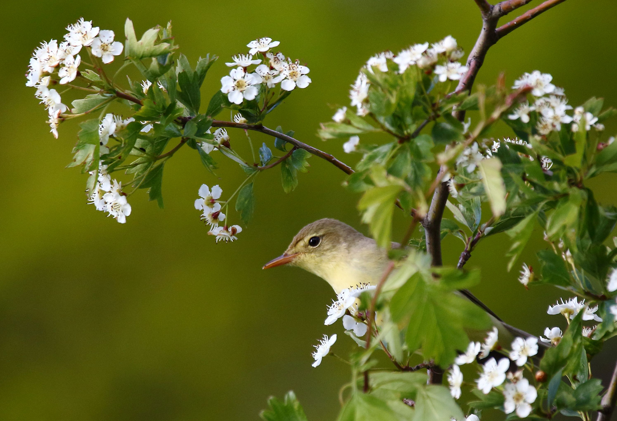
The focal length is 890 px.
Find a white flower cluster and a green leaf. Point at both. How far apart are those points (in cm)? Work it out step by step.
White flower cluster: at (408, 61), depth ~ 30.6 cm
Green leaf: at (436, 318), depth ~ 28.6 cm
Offset across the image ~ 8.6 cm
Depth offset = 30.6 - 28.6 = 2.0 cm
Total distance = sqrt(offset across the image**2 + depth offset**2) = sqrt(8.6**2 + 2.0**2) = 8.8 cm
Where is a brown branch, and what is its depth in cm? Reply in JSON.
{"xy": [289, 140], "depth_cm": 38.5}
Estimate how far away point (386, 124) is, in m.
0.31
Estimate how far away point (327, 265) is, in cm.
57.5
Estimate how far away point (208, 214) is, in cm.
39.3
